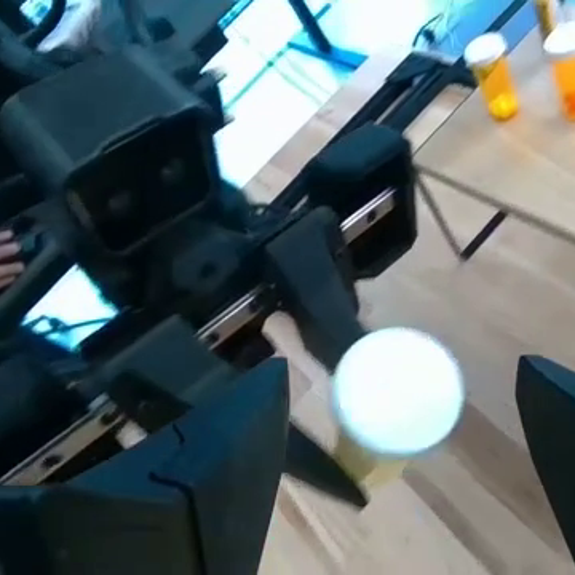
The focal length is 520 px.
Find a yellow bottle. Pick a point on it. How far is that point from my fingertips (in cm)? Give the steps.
Where the fingertips would meet: at (412, 376), depth ≈ 10.9 cm
Yellow bottle: at (487, 48), depth ≈ 36.1 cm
Forward = object depth - fingertip depth = 36.1 - 10.9 = 25.2 cm
Right of the fingertips ≈ 7.8 cm
Down from the fingertips ≈ -18.6 cm
Total distance = √(forward² + right² + down²) = √(25.2² + 7.8² + (-18.6)²) = 32.3 cm
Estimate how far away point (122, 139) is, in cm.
13.5
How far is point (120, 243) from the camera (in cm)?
15.5
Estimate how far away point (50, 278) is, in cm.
86.9
